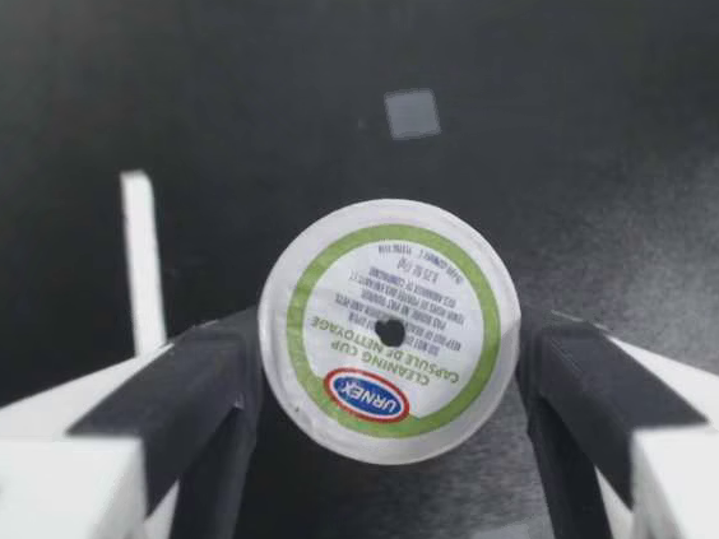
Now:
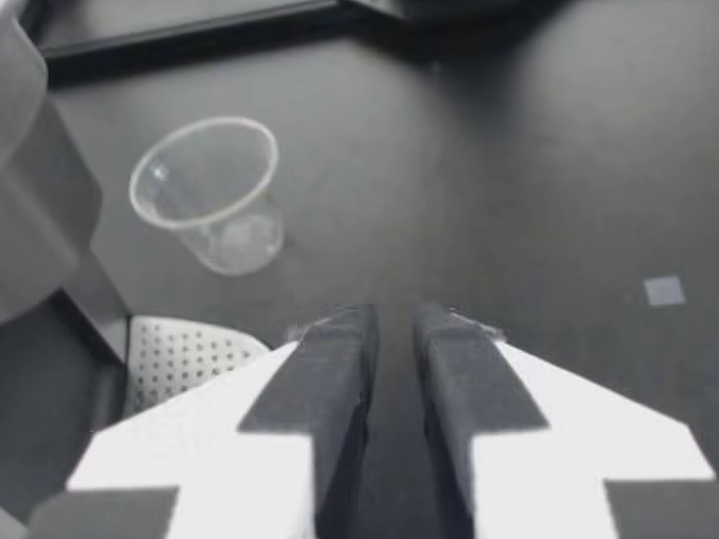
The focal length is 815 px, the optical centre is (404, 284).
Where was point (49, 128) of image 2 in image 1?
out of view
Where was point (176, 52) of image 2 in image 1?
out of view
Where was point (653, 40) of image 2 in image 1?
out of view
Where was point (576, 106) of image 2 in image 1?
out of view
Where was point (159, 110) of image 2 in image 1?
out of view
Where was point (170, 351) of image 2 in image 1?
out of view
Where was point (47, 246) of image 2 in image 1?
out of view
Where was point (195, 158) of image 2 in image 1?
out of view
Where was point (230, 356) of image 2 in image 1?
out of view
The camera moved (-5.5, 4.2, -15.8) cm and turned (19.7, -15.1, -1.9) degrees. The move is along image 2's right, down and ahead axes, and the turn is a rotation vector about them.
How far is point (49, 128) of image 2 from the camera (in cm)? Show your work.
Match in image 1: out of view, so can't triangulate
Estimated depth ~ 25.8 cm
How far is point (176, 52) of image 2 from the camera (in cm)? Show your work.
Match in image 1: out of view, so can't triangulate
Estimated depth ~ 70.8 cm
